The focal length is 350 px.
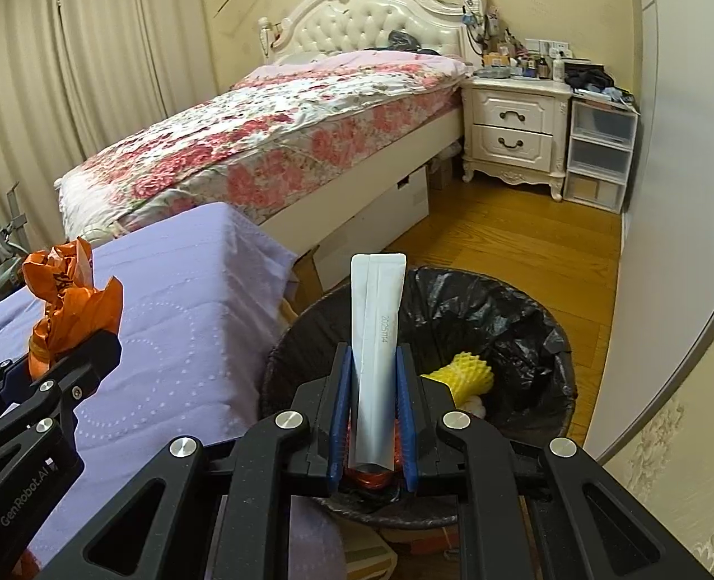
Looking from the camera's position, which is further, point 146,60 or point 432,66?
point 146,60

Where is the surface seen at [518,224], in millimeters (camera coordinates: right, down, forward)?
(706, -284, 1381)

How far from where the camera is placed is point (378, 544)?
33.9 centimetres

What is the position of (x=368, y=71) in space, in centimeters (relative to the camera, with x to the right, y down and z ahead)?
(4.0, -97.6, 133.2)

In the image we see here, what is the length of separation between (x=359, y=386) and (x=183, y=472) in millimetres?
69

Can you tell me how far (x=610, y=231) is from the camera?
4.034ft

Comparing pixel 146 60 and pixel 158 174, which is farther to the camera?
pixel 146 60

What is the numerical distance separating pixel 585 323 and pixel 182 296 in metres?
1.093

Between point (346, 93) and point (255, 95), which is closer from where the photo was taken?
point (346, 93)

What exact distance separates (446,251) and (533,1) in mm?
1505

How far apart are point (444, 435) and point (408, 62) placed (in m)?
1.675

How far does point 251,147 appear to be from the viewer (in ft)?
2.515

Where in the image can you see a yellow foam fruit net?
(460, 373)

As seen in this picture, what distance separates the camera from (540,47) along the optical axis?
4.366ft

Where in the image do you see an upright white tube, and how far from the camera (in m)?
(376, 350), 0.125 m

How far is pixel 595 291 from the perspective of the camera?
39.66 inches

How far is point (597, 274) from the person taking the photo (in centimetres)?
106.5

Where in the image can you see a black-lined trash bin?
[514,316]

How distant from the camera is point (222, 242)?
0.362 m

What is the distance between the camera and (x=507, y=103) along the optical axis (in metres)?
1.319
